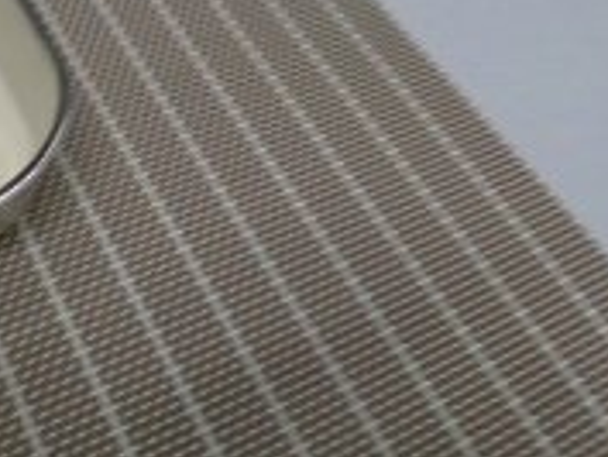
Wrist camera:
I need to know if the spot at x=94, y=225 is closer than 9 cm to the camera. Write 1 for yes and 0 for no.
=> 0
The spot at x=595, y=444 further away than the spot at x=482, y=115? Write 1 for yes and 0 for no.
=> 0
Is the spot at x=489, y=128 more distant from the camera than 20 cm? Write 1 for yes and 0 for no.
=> 0
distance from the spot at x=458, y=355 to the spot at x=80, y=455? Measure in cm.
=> 6.9
